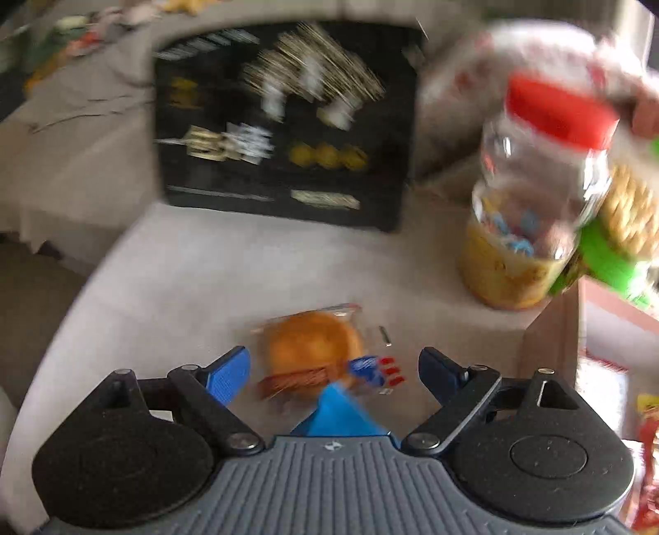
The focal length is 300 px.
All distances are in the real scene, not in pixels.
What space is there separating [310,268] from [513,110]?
17.1cm

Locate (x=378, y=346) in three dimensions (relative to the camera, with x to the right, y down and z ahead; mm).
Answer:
(28, 44, 188)

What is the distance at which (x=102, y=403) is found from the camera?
0.057m

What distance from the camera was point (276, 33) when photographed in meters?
0.165

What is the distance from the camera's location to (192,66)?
18.7cm

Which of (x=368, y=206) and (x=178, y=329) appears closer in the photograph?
(x=178, y=329)

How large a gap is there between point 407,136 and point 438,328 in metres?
0.133

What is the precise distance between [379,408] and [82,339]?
0.240 m

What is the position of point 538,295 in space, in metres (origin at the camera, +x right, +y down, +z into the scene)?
(0.140, 0.013, 0.176)

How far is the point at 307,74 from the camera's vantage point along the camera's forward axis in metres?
0.182

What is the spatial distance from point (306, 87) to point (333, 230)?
11.5 cm

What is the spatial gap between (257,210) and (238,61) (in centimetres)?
12.7

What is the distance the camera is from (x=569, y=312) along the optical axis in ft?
0.404

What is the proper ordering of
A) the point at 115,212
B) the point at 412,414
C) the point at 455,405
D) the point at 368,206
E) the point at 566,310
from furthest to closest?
the point at 115,212, the point at 368,206, the point at 412,414, the point at 566,310, the point at 455,405

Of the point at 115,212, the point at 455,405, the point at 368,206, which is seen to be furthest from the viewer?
the point at 115,212

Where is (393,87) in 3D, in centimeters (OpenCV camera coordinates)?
(4.1, -12.9, 17.7)

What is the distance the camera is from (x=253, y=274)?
0.736 feet

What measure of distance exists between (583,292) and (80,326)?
364 mm

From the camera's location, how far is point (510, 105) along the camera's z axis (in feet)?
0.390

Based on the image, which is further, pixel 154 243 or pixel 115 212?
pixel 115 212

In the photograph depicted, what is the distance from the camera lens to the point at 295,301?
21.0cm

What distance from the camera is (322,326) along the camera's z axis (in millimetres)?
171
